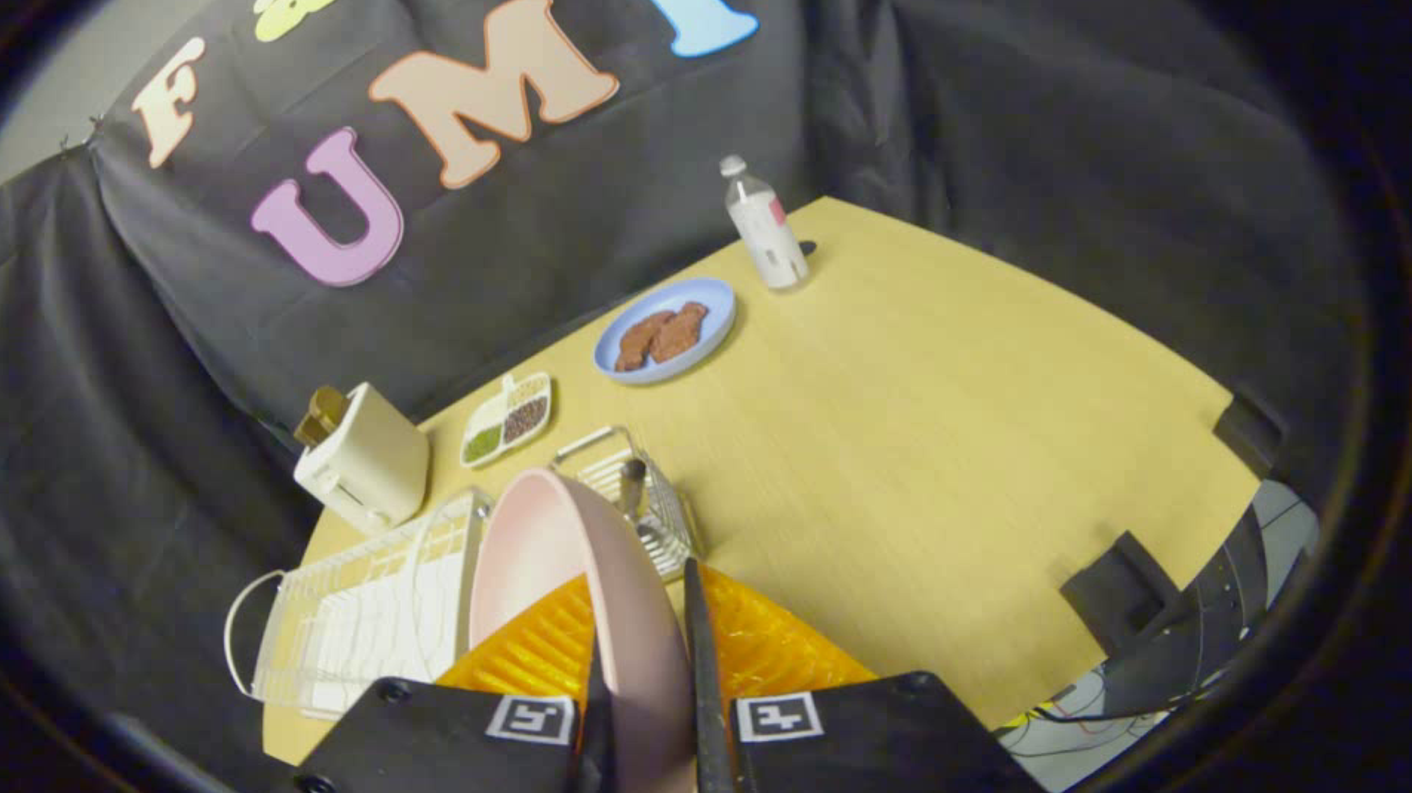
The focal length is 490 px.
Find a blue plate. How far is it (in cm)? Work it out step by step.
Pixel: (705, 291)
Opposite edges: (599, 368), (733, 294)
Apparent span = √((733 − 599)² + (368 − 294)²) = 153 px
Actual span ≈ 20.6 cm
Distance from the camera = focal length × actual span / apparent span = 490 × 20.6 / 153 = 66.0 cm
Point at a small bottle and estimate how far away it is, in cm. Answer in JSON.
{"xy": [751, 202], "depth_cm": 50.5}
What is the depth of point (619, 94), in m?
0.691
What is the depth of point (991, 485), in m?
0.264
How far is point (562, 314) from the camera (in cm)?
93.2
